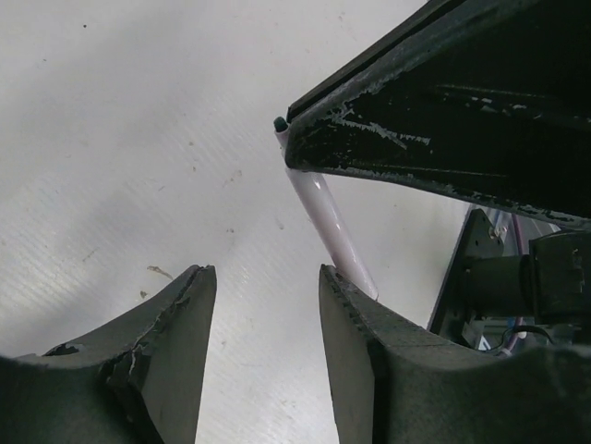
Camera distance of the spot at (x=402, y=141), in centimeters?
10.4 centimeters

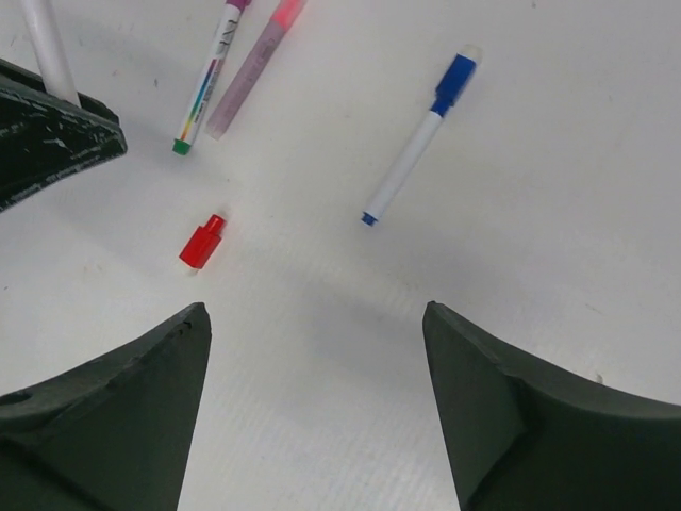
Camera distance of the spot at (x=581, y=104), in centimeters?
24.7 centimeters

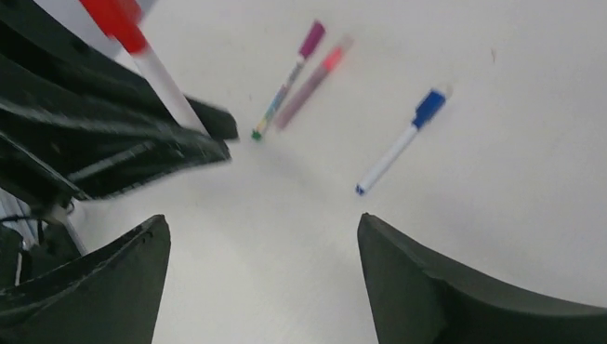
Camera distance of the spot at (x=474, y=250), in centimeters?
29.3 centimeters

